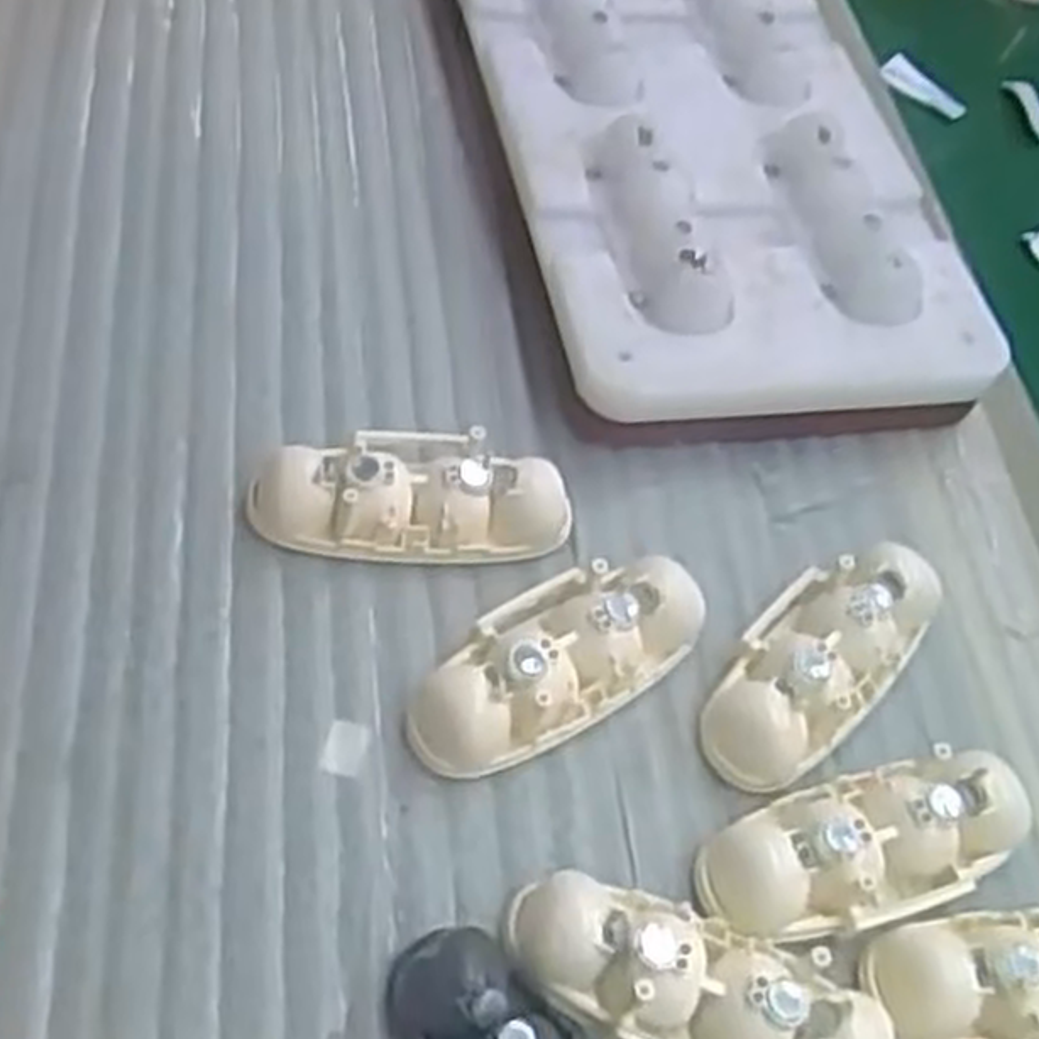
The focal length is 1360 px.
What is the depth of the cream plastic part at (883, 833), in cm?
23.8
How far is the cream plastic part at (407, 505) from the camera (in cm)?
26.7
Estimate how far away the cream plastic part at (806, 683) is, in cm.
26.1
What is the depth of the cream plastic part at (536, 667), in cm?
25.2
